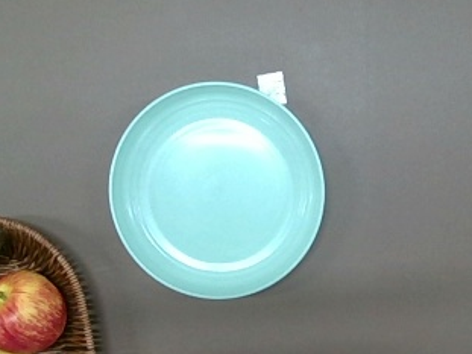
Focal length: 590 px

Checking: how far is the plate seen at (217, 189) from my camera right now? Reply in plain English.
Judging by eye, the plate seen at (217, 189) is 0.56 m from the camera.
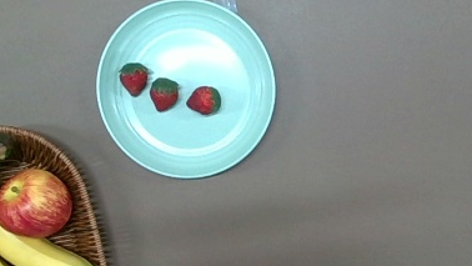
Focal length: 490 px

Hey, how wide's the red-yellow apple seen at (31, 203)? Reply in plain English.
To fit around the red-yellow apple seen at (31, 203), the fingers should spread 0.07 m.
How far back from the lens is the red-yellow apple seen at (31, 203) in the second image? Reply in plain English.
The picture puts the red-yellow apple seen at (31, 203) in the second image at a depth of 0.51 m.
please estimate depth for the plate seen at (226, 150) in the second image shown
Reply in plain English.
From where the picture was taken, the plate seen at (226, 150) in the second image shown is about 0.56 m away.
